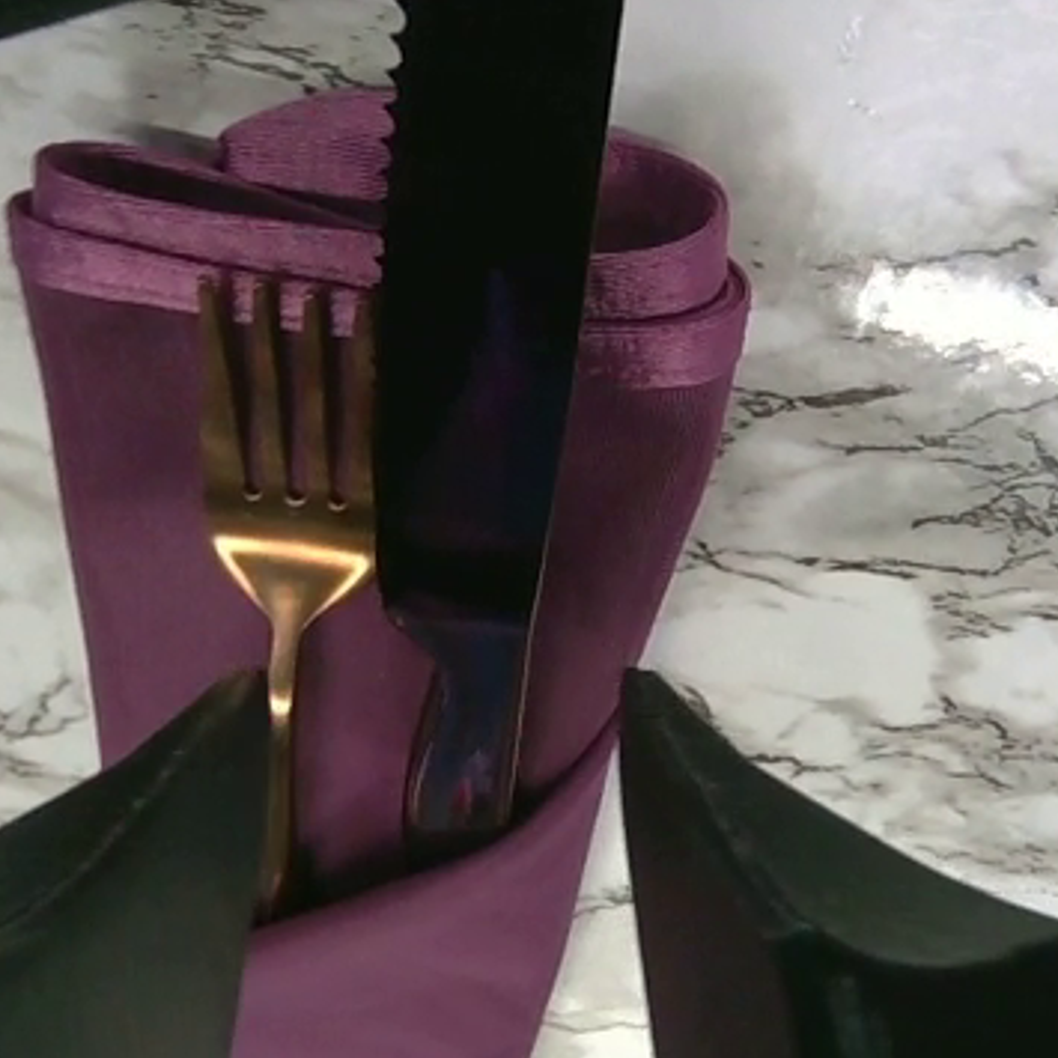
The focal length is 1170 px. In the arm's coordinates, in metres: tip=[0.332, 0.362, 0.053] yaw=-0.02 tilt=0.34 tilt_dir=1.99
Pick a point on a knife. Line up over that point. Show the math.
Knife: at (531, 174)
Spot straight below the gripper: (452, 666)
Gap right in the image ~ 0.012 m
Gap up in the image ~ 0.067 m
Image right, in the arm's axes = (cos(yaw), sin(yaw)) = (cos(-0.02), sin(-0.02)) = (1.000, -0.020)
Image up, in the arm's axes = (-sin(yaw), cos(yaw)) = (0.020, 1.000)
Move = gap right * image right + gap up * image up = 0.012 * (1.000, -0.020) + 0.067 * (0.020, 1.000) = (0.013, 0.067) m
New position = tip + move = (0.332, 0.362) + (0.013, 0.067) = (0.345, 0.429) m
Distance to move = sqrt(0.013**2 + 0.067**2) = 0.068 m
Lined up to begin with (within 0.02 m)? 0.068 >= 0.02, so no
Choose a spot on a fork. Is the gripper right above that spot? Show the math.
Fork: at (287, 391)
Spot straight below the gripper: (452, 666)
Gap right in the image ~ -0.022 m
Gap up in the image ~ 0.034 m
Image right, in the arm's axes = (cos(yaw), sin(yaw)) = (cos(-0.02), sin(-0.02)) = (1.000, -0.020)
Image up, in the arm's axes = (-sin(yaw), cos(yaw)) = (0.020, 1.000)
Move = gap right * image right + gap up * image up = -0.022 * (1.000, -0.020) + 0.034 * (0.020, 1.000) = (-0.021, 0.034) m
New position = tip + move = (0.332, 0.362) + (-0.021, 0.034) = (0.311, 0.396) m
Distance to move = sqrt((-0.021)**2 + 0.034**2) = 0.040 m
Lined up (within 0.02 m)? 0.040 >= 0.02, so no
